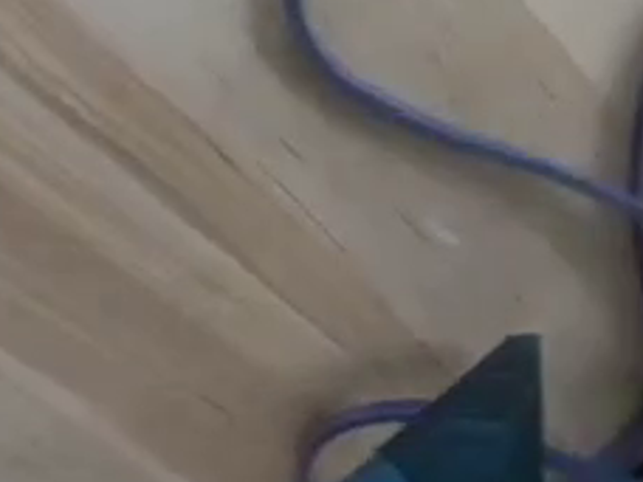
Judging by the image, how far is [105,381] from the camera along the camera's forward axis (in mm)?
119

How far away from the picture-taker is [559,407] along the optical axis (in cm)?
11.9

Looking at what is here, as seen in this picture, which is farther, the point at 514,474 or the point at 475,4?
the point at 475,4

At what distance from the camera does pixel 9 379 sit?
0.389ft

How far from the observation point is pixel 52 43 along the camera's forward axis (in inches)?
3.92

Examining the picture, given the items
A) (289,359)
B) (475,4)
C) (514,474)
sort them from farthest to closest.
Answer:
(289,359) → (475,4) → (514,474)

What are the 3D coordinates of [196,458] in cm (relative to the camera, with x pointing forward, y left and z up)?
(12.4, 1.5, -2.7)

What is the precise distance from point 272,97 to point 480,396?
39mm

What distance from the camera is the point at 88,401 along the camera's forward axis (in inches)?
4.73

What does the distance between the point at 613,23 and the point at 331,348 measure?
0.051 metres

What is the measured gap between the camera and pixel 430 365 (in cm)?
11.7

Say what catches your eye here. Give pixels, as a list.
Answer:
- thin dark rubber band (494, 74)

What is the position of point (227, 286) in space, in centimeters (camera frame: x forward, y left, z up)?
(11.2, 1.0, -0.5)

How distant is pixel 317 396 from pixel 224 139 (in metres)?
0.035

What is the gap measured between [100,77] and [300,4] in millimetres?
22

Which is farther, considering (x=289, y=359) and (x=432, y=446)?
(x=289, y=359)

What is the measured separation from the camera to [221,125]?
0.103 m

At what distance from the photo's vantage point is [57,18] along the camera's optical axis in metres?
0.098
